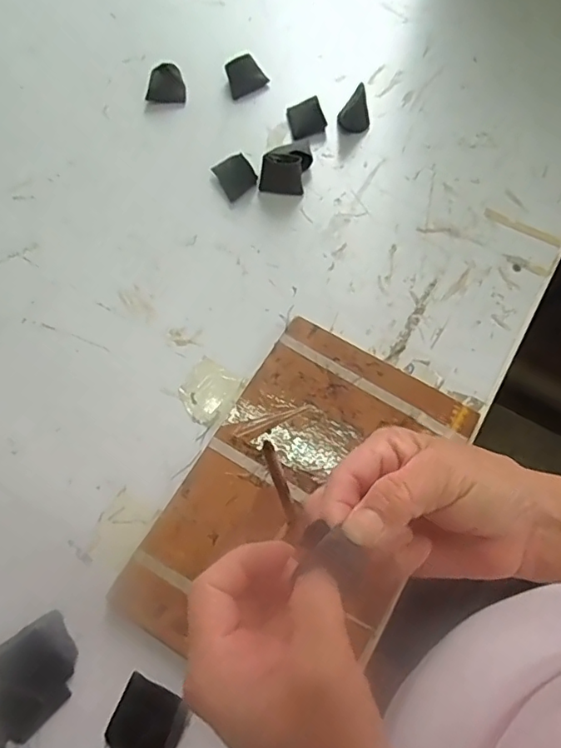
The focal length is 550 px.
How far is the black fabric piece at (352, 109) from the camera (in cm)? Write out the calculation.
Edges: (358, 84), (365, 131)
Actual size: about 4.9 cm
Size in the image = sqrt((365 - 358)^2 + (131 - 84)^2) = 48 px
Distance from the camera = focal length * actual size / size in the image = 550 * 4.9 / 48 = 56.1 cm
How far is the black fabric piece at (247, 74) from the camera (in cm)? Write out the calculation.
Edges: (231, 96), (268, 77)
Actual size: about 4.5 cm
Size in the image = sqrt((268 - 231)^2 + (96 - 77)^2) = 42 px
Distance from the camera = focal length * actual size / size in the image = 550 * 4.5 / 42 = 58.9 cm
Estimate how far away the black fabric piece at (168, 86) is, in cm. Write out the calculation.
Edges: (165, 62), (165, 104)
Actual size: about 4.5 cm
Size in the image = 104 - 62 = 42 px
Distance from the camera = focal length * actual size / size in the image = 550 * 4.5 / 42 = 58.9 cm
